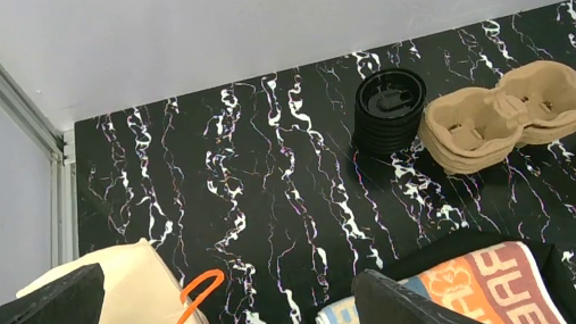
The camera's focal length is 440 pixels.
Operator: Is the dark round lid less wide than 5 inches?
Robot: Yes
Operator: For horizontal centring in the photo, must the dark round lid travel left or right?
Robot: left
